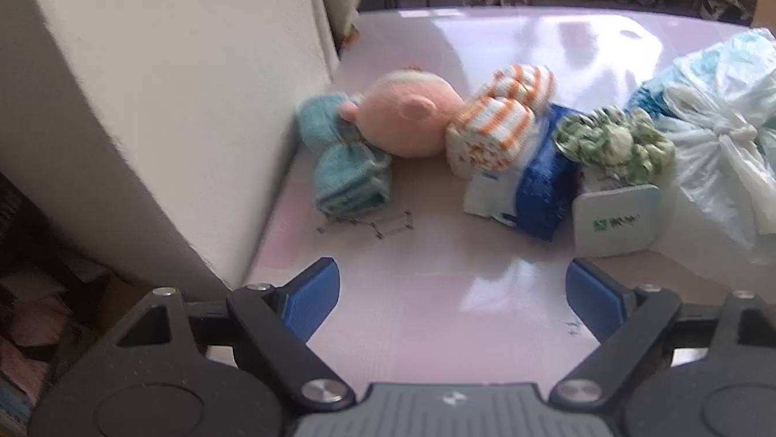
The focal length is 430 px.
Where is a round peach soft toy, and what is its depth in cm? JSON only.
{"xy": [408, 116], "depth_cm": 34.7}
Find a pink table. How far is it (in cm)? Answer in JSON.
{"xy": [449, 325], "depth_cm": 27.8}
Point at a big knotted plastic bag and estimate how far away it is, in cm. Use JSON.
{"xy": [744, 163], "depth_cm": 25.2}
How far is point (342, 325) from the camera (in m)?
0.28
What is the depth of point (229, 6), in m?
0.30
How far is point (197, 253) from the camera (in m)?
0.28
